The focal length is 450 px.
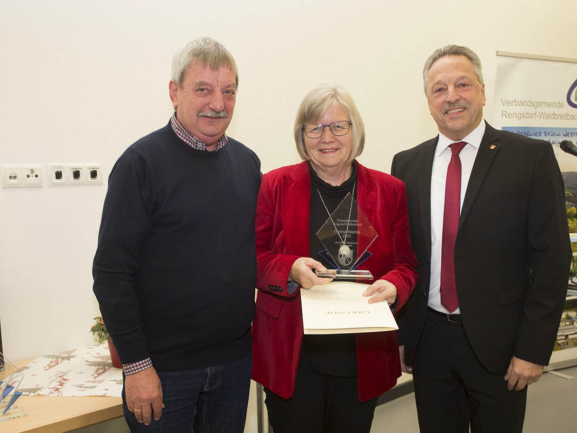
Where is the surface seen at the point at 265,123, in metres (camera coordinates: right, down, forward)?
(-0.16, -0.65, 3.11)

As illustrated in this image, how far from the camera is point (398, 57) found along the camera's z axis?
3721 mm

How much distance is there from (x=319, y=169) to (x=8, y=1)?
5.77 ft

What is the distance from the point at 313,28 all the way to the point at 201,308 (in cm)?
243

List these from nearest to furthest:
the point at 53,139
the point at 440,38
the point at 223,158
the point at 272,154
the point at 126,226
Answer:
the point at 126,226 < the point at 223,158 < the point at 53,139 < the point at 272,154 < the point at 440,38

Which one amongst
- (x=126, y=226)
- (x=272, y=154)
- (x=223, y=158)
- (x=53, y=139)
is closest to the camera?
(x=126, y=226)

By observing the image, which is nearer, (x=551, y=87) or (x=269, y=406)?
(x=269, y=406)

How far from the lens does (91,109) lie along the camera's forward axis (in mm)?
2421

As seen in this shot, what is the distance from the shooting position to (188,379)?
1.66 metres

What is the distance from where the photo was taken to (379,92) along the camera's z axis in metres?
3.68

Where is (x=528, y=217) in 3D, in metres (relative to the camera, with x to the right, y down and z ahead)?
(0.95, 0.00, 1.79)

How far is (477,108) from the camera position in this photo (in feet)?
6.31

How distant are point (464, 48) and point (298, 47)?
1.53 metres

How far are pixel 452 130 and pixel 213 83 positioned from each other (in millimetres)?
1033

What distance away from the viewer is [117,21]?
2.45 metres

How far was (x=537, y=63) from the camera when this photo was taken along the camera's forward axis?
14.2 ft

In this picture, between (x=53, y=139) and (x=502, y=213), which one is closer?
(x=502, y=213)

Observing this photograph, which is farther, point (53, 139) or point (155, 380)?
point (53, 139)

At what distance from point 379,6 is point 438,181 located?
2.23 meters

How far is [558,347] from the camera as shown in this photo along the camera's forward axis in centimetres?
448

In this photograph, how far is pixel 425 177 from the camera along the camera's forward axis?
1967 mm

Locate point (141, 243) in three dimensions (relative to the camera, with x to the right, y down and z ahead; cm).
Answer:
(-52, 9, 156)

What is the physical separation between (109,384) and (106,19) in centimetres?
189
